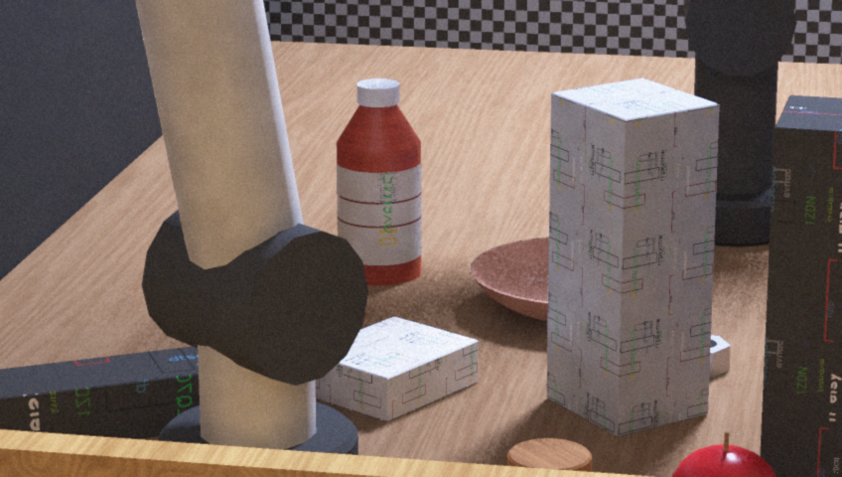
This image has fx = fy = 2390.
point <317, 397> depth value ... 1.48 m
shallower of the box at pixel <631, 253> and the bottle at pixel <380, 186> ... the box
estimated depth of point <698, 445> ... 1.41 m
closest between point <109, 411> and point <409, 63> ... point <109, 411>
range to point <148, 359> ... 1.44 m
camera-to-point <328, 170> distance ... 1.97 m
point <576, 368> depth (from camera) ... 1.44 m
distance point <409, 63> to point <109, 411> ... 0.98 m
